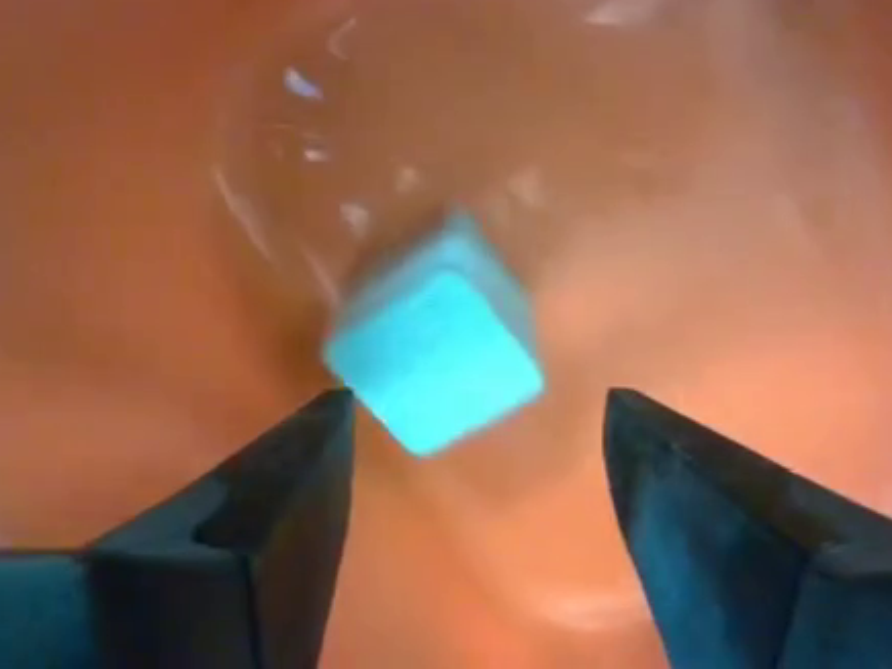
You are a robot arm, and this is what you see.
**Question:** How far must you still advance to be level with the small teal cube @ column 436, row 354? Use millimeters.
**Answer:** ~15 mm

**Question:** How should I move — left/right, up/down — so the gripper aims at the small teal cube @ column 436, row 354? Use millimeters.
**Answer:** left: 8 mm and up: 6 mm

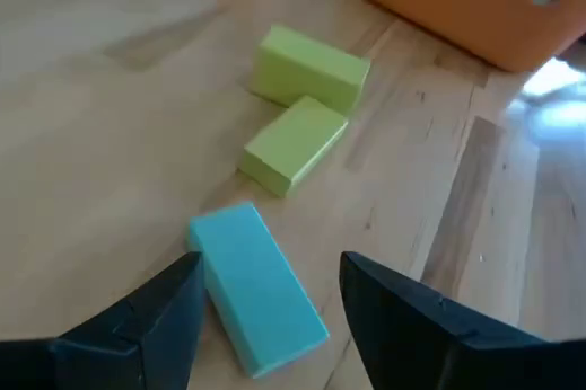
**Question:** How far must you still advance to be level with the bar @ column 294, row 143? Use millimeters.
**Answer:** ~82 mm

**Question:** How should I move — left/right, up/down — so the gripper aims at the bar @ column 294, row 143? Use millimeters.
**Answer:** right: 15 mm and up: 20 mm

